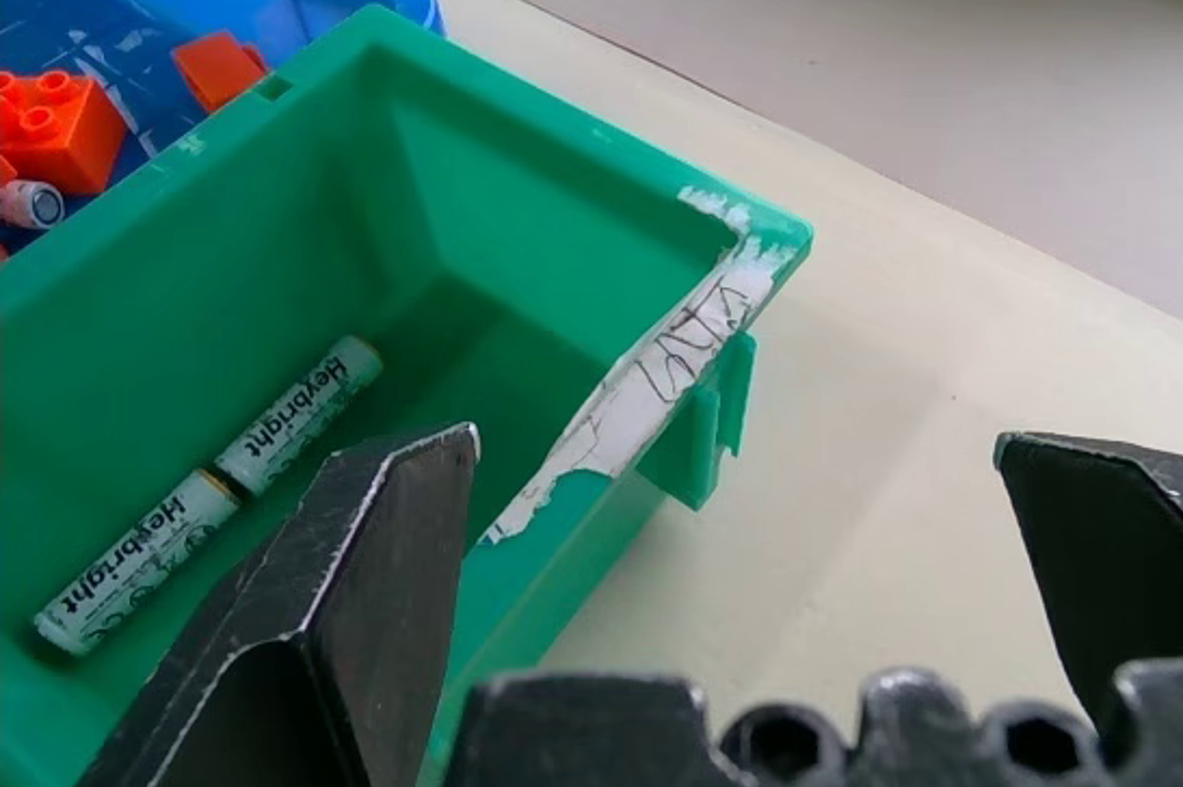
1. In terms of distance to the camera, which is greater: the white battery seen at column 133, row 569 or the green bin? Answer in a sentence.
Given the white battery seen at column 133, row 569 and the green bin, the farther one from the lens is the green bin.
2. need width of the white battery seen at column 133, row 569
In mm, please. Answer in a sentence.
Measured across, the white battery seen at column 133, row 569 comes to 14mm.
